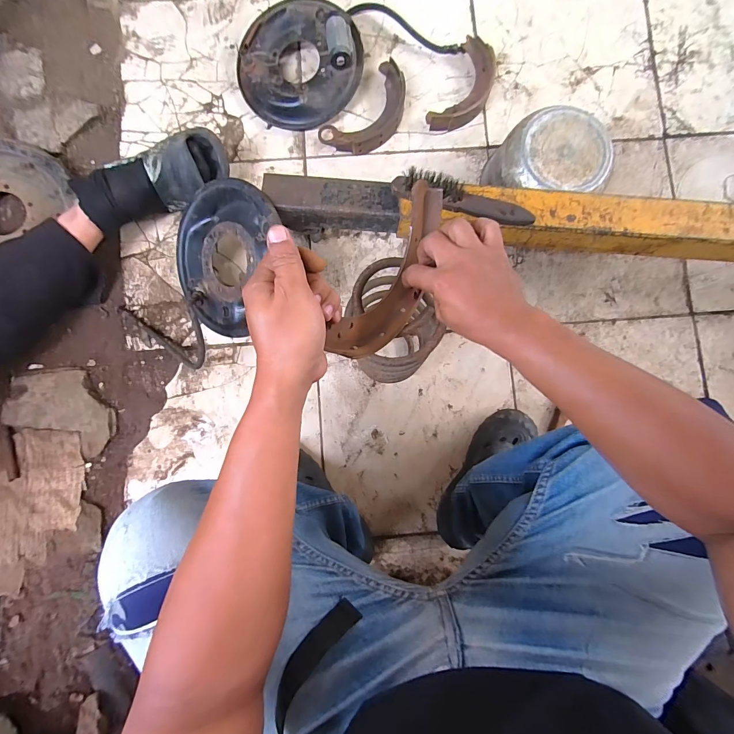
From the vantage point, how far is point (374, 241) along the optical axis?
2.416 ft

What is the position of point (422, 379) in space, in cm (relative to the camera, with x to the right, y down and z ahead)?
(11.6, 2.6, 71.7)

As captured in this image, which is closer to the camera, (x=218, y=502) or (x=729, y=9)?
(x=218, y=502)

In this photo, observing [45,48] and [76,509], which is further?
[45,48]

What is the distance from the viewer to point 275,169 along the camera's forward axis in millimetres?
750

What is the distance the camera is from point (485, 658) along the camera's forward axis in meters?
0.304

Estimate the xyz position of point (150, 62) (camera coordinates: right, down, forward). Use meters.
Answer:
(-0.478, -0.672, 0.760)

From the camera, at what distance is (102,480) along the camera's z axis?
27.23 inches

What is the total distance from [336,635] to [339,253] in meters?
0.643

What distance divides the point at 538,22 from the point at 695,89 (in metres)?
0.374

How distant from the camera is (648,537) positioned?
0.969ft

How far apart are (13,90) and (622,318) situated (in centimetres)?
138.6

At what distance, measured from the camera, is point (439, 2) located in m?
0.775

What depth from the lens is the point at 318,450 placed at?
0.699m

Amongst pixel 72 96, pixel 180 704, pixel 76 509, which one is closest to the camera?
pixel 180 704

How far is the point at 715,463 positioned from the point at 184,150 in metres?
0.838

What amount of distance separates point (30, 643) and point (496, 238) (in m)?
1.021

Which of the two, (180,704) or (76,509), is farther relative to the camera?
(76,509)

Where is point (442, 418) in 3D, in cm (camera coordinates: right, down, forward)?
(15.6, 10.6, 70.8)

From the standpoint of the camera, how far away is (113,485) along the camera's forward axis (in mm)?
697

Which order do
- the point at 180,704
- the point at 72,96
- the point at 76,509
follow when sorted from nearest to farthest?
the point at 180,704 < the point at 76,509 < the point at 72,96

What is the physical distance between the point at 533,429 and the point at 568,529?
13.98 inches

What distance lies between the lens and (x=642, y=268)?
745 millimetres
